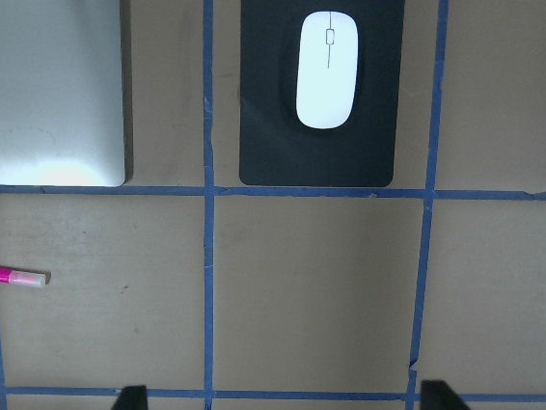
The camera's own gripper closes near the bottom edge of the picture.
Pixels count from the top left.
> in gripper-cam coordinates, is the mouse an up move or a down move?
up
> gripper to the mouse: go left or go right?
right
> Does the TCP fall short of the mouse after 0.4 metres along its heading?
no
